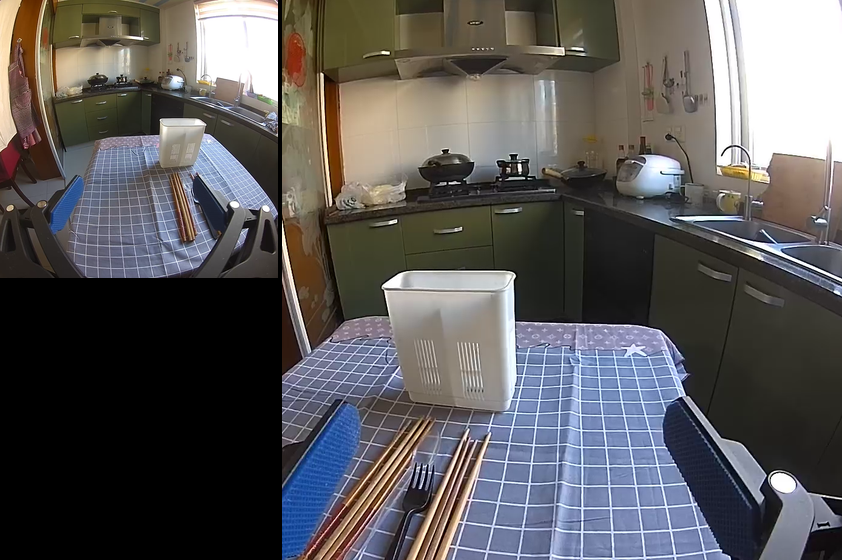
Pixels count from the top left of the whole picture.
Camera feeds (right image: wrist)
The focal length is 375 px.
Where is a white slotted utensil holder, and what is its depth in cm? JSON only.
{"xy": [454, 337], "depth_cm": 40.5}
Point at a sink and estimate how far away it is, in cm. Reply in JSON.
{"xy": [808, 254], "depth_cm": 80.3}
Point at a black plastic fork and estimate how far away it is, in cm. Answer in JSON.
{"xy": [402, 527], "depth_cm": 27.7}
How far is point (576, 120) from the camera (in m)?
2.34
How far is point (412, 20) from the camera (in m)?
1.85
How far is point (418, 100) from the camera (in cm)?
209.9
